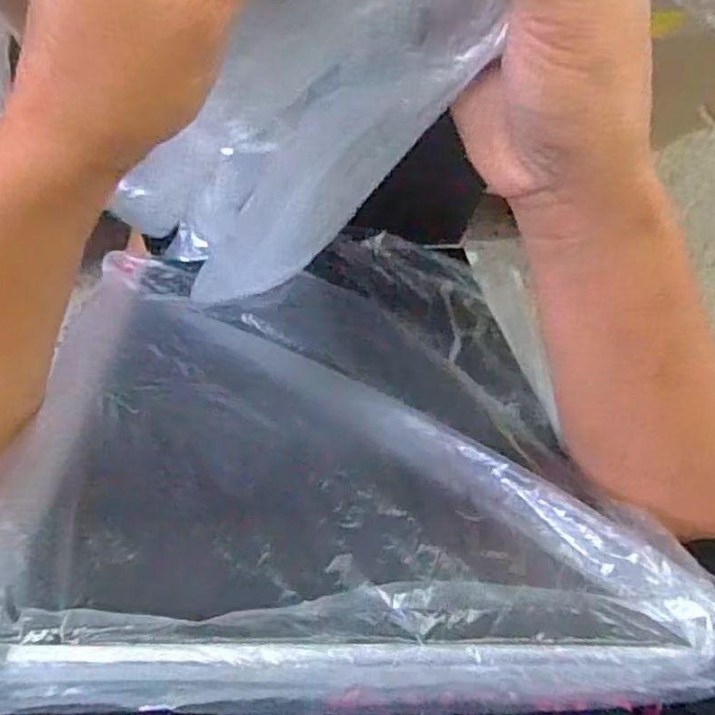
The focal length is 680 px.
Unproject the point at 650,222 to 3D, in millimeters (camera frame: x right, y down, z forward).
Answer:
(97, -44, 239)

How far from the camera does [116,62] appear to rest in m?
0.191

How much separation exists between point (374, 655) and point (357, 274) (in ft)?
0.979

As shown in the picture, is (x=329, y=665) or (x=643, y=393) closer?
(x=329, y=665)

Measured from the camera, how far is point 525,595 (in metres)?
0.253

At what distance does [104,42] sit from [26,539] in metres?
0.174

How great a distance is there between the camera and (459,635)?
23.8 cm

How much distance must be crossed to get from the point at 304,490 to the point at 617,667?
13.5 cm

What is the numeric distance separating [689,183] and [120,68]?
42.11 inches

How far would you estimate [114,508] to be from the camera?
26.7 centimetres

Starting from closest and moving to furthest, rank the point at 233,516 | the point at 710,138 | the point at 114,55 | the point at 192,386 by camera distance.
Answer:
the point at 114,55 → the point at 233,516 → the point at 192,386 → the point at 710,138

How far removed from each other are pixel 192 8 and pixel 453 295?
0.317m

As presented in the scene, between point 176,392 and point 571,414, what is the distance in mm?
190

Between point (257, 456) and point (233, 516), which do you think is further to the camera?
point (257, 456)

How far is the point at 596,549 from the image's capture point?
27.0 centimetres

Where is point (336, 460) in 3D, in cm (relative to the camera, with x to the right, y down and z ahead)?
(-1.0, 4.7, 30.1)

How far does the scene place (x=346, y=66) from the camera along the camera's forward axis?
10.12 inches

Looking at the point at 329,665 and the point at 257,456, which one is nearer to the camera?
the point at 329,665

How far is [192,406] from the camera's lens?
1.078ft

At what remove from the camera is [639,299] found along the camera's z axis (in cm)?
25.8

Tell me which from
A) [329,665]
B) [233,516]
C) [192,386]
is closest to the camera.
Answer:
[329,665]

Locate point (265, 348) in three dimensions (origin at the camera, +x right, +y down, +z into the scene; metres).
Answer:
(-0.053, -0.004, 0.384)

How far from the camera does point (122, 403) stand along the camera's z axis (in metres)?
0.323
